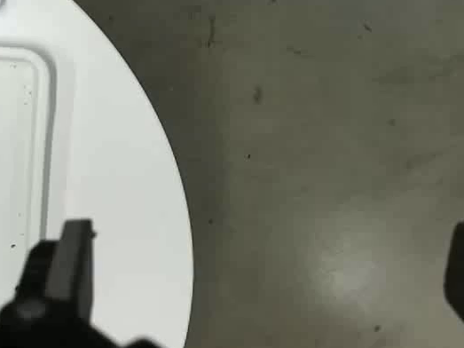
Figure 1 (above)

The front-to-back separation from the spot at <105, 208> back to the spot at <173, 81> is 0.8 m.
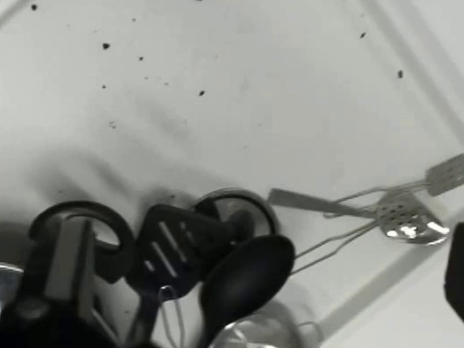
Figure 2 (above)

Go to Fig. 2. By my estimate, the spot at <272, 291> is 0.6 m from the camera.
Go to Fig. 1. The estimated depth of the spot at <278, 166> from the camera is 1.6 m.
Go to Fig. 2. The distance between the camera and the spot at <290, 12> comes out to 0.6 m.
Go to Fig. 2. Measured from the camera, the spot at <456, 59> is 0.6 m away.
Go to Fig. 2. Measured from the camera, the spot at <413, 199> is 0.7 m away.
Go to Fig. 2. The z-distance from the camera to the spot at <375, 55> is 0.6 m.
